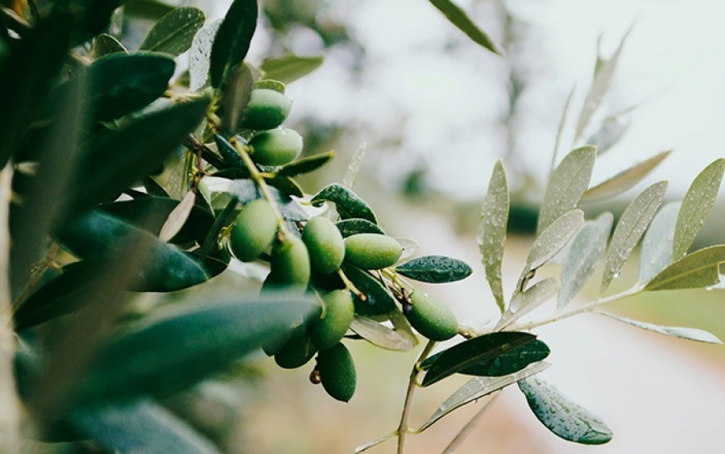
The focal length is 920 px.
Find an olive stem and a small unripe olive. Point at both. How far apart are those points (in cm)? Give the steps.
Olive stem: at (260, 184), depth ≈ 29.2 cm
Small unripe olive: at (253, 230), depth ≈ 28.1 cm
Offset in the image plane ≈ 1.5 cm
Depth offset = 29.2 − 28.1 = 1.1 cm
Total distance = √(offset in the image plane² + depth offset²) = √(1.5² + 1.1²) = 1.9 cm
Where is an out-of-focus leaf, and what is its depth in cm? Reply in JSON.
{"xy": [188, 345], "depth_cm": 19.1}
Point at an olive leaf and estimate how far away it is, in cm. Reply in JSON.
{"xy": [495, 231], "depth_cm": 35.0}
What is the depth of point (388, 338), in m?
0.314
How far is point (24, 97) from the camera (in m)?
0.223
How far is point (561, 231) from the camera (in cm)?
33.0
